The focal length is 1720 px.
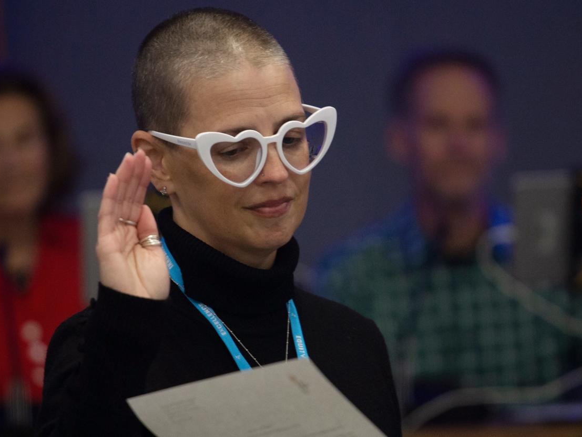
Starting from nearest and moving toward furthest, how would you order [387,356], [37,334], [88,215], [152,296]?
[152,296], [387,356], [88,215], [37,334]

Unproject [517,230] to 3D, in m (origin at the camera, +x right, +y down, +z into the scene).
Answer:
(0.99, 0.05, 7.57)

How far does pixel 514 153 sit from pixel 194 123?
6.58 metres

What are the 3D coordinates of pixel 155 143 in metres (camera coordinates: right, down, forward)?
(-0.25, -0.14, 3.22)

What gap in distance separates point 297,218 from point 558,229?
14.5 ft

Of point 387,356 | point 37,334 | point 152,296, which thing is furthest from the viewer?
point 37,334

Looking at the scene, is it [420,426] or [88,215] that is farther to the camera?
[420,426]

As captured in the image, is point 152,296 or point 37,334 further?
point 37,334

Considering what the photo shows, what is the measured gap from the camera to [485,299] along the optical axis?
914 cm

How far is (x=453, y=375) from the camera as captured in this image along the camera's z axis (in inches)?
360

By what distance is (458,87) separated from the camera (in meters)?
9.09

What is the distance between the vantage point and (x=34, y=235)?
28.4 ft

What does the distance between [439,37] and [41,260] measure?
2.47m

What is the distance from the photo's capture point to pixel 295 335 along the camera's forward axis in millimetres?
3328

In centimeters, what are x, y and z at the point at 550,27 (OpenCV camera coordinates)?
(143, -106, 950)

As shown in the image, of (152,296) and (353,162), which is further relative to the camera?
(353,162)

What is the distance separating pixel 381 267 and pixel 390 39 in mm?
1230

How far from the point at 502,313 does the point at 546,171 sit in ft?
3.03

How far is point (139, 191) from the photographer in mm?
2713

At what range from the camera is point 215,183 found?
3091mm

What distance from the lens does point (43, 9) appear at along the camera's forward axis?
28.4 feet

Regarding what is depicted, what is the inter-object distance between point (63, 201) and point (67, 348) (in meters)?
5.97

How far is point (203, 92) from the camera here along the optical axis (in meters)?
3.04
